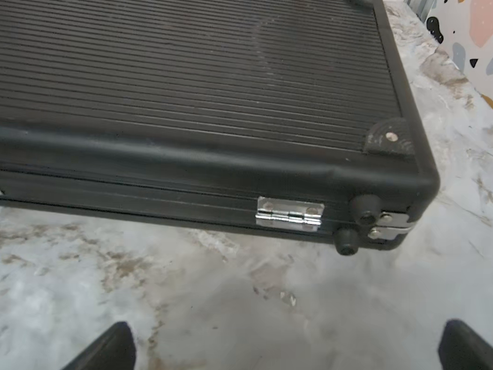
Q1. In the wrist view, how should the gripper be shifted to sit in line with the flat black ribbed case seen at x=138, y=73? Give it in centimeters.
A1. 8.1 centimetres left and 5.1 centimetres up.

Q2. Report the depth value at the flat black ribbed case. Give it in centimeters.
A2. Around 16.7 centimetres.

